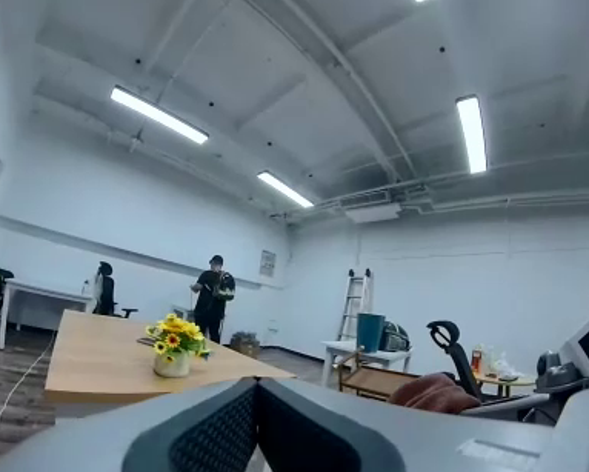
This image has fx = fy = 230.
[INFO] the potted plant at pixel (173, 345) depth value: 0.5 m.
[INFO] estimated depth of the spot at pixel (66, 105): 2.1 m.
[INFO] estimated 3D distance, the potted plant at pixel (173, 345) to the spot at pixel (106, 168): 3.6 m.
